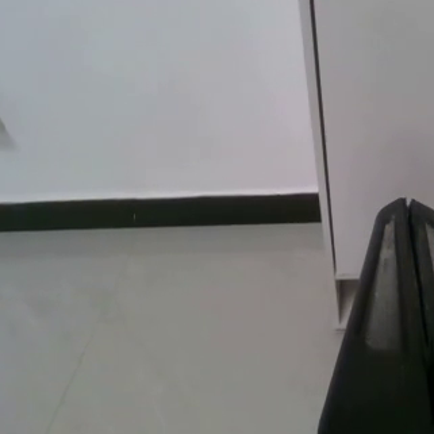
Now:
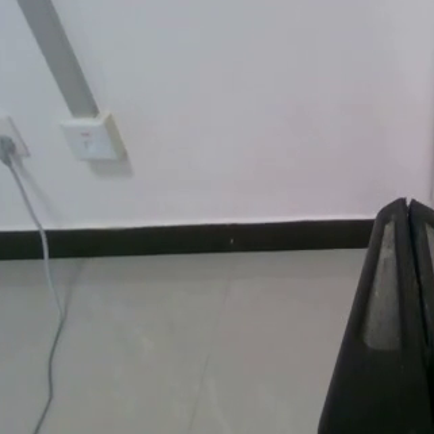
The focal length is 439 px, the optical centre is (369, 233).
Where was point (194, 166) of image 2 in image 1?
[74, 140]
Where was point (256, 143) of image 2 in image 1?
[134, 116]
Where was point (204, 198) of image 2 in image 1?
[92, 172]
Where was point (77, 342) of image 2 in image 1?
out of view
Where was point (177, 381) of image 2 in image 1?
[52, 357]
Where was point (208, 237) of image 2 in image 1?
[103, 212]
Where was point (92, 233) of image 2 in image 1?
out of view
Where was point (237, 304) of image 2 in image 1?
[125, 281]
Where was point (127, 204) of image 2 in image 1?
[14, 179]
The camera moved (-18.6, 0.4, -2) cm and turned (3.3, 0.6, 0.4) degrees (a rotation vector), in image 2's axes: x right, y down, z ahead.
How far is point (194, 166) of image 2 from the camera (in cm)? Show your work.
Match in image 1: (74, 140)
Lens distortion: small
Without the rotation = (74, 140) rotated by (-3.3, -0.6, -0.4) degrees = (70, 168)
Shift in x = 70 − 194 = -124 px
Pixels from centre = 70 − 369 = -299 px
Depth = (focal length × move right − pixels from centre × move ahead) / shift = (439 × (-18.6) − (-299) × (-2)) / (-124) = (-8165.4 − 598) / (-124) = -8763.4 / (-124) = 70.7 cm
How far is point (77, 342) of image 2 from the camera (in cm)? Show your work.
Match in image 1: out of view, so can't triangulate
Depth ≈ 67.0 cm
